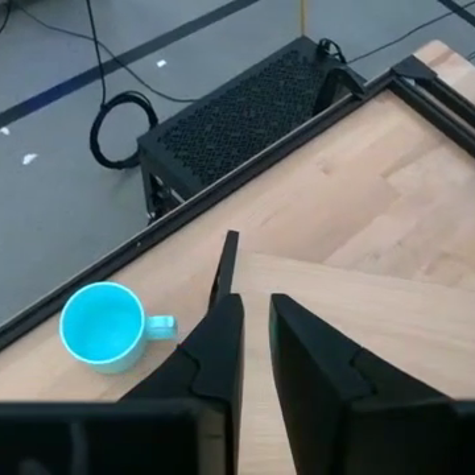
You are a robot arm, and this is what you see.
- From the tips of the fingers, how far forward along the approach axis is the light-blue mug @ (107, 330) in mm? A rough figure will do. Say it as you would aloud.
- three hundred thirty-nine millimetres
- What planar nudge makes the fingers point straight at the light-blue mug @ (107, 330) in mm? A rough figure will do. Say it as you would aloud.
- left by one hundred forty-two millimetres, then down by two hundred fourteen millimetres
